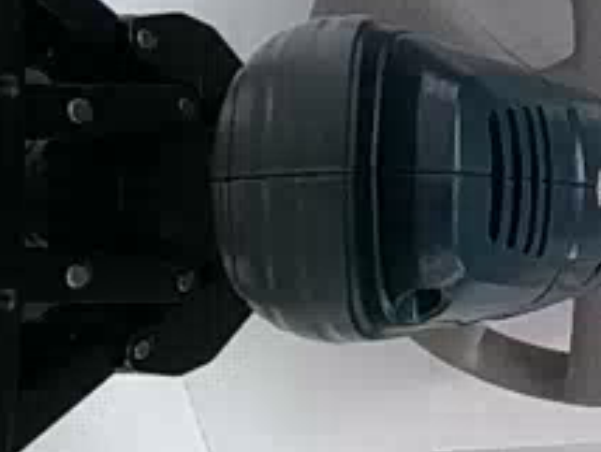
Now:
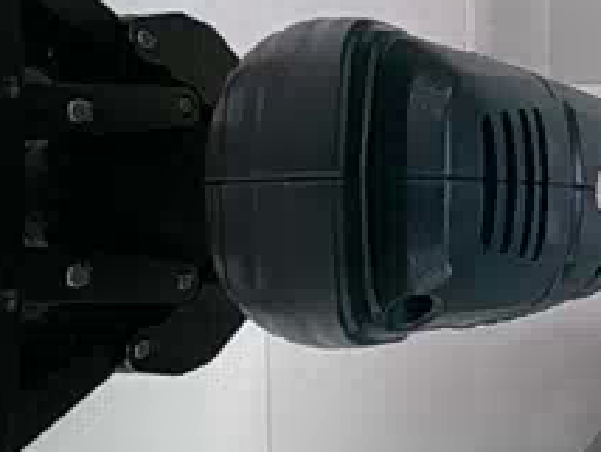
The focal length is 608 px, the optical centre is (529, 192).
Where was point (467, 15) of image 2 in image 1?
out of view
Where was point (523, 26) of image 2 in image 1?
out of view
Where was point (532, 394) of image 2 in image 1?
out of view
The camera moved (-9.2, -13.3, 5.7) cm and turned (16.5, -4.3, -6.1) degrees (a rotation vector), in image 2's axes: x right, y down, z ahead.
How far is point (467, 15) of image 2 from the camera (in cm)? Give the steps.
Same point in image 1: out of view, so can't triangulate
Depth ≈ 86.6 cm
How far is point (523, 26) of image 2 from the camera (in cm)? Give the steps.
Same point in image 1: out of view, so can't triangulate
Depth ≈ 88.0 cm
